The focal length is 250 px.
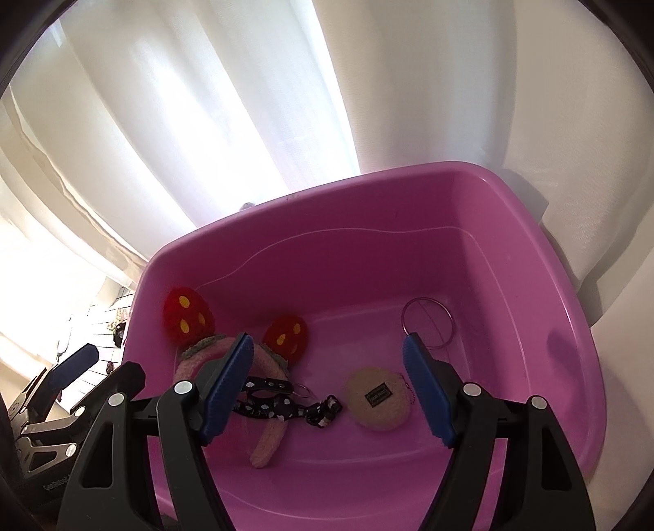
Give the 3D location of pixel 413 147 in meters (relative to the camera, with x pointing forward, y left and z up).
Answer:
(0.187, -0.072, 0.114)

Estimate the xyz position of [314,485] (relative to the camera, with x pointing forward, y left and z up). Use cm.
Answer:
(22.6, 1.7, -24.7)

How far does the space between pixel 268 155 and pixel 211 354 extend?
220 mm

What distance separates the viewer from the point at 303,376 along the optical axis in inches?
12.38

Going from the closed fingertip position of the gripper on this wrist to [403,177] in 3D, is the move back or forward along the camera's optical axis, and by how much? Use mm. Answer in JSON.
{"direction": "forward", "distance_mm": 68}

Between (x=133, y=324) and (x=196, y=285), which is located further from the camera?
(x=196, y=285)

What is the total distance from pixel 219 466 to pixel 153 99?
0.425m

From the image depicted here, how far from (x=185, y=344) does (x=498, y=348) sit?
1.036ft

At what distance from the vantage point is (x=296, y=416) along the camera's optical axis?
27.4 centimetres

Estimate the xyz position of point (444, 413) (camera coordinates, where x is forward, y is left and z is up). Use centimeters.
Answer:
(6.5, -3.6, -4.2)

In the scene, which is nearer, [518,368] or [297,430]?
[518,368]

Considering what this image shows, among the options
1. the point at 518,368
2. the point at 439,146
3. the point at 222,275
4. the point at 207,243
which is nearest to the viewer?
the point at 518,368

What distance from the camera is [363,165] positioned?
221 millimetres

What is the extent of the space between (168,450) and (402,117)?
9.19 inches

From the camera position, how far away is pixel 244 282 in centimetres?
28.1

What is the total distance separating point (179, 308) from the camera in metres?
0.228

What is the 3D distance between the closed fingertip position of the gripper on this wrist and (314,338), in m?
0.213

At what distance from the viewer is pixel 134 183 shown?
10.42 inches

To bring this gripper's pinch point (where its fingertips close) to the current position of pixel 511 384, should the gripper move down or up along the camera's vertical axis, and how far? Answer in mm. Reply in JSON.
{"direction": "down", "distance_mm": 58}

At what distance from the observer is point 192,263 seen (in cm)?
25.1

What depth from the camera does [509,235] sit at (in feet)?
0.531

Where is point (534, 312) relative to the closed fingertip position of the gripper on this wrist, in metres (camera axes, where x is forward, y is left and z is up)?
(0.010, -0.150, 0.012)

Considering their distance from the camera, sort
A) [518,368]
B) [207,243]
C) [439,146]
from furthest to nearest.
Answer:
[207,243]
[439,146]
[518,368]

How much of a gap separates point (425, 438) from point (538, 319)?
0.190m

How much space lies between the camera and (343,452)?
24.9 centimetres

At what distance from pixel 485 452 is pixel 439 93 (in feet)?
0.720
